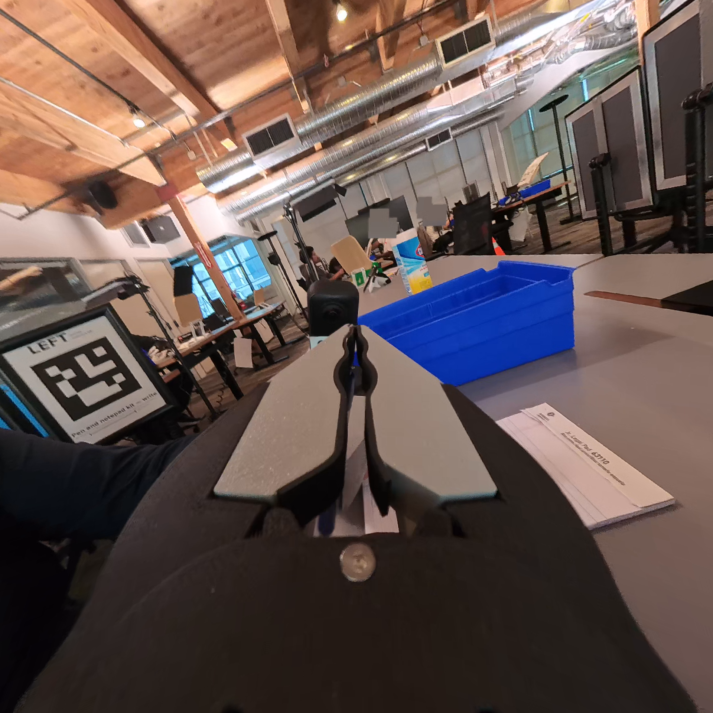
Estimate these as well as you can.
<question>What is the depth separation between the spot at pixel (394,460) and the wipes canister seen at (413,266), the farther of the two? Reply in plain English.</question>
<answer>In this image, the wipes canister seen at (413,266) is behind the spot at pixel (394,460) by roughly 0.845 m.</answer>
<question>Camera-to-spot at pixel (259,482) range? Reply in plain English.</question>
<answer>The spot at pixel (259,482) is at a depth of 0.066 m.</answer>
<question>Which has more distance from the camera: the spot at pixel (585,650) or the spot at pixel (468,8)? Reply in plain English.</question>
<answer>Out of the spot at pixel (468,8) and the spot at pixel (585,650), the one further from the camera is the spot at pixel (468,8).</answer>
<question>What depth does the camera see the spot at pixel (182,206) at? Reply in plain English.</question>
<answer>The distance from the camera to the spot at pixel (182,206) comes out to 4.518 m.</answer>
